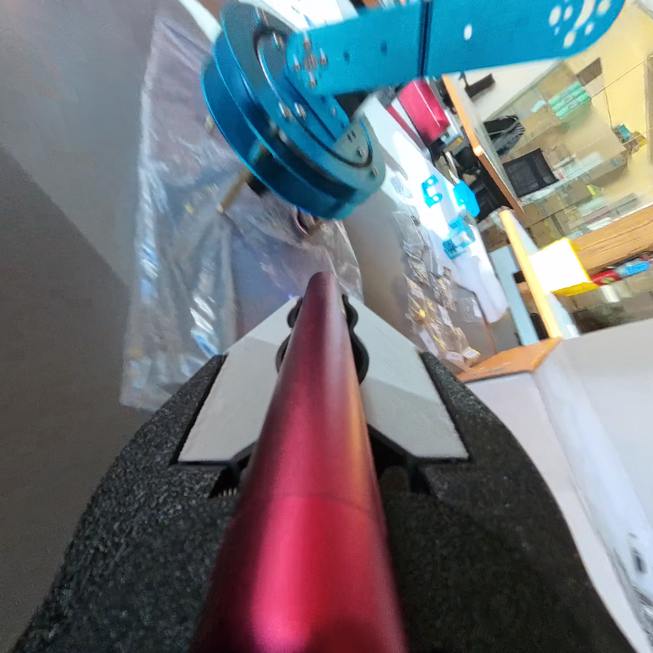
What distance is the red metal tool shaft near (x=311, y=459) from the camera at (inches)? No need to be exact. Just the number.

2

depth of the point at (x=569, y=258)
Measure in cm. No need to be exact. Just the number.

118

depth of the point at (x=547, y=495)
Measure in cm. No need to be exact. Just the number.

6

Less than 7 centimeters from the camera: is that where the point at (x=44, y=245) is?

No.

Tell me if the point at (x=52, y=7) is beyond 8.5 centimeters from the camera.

Yes.

